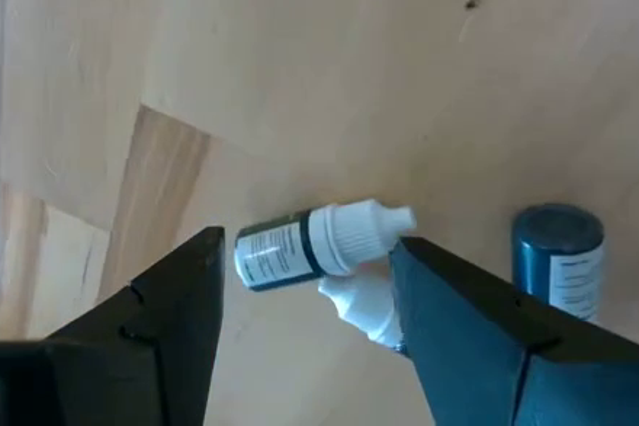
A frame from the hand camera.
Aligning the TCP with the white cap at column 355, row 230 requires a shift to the right.
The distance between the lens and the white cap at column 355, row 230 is 119 mm.
